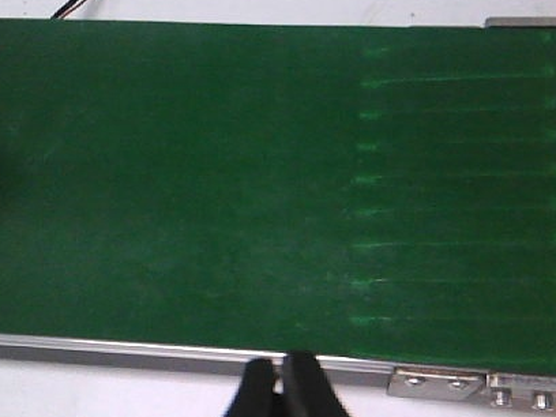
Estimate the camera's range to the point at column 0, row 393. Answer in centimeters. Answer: 32.6 centimetres
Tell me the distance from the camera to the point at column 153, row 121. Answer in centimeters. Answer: 29.3 centimetres
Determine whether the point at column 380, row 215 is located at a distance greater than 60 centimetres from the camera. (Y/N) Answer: N
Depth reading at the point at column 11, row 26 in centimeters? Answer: 31.7 centimetres
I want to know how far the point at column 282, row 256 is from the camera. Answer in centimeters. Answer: 26.6 centimetres
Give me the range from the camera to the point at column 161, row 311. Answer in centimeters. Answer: 26.2 centimetres
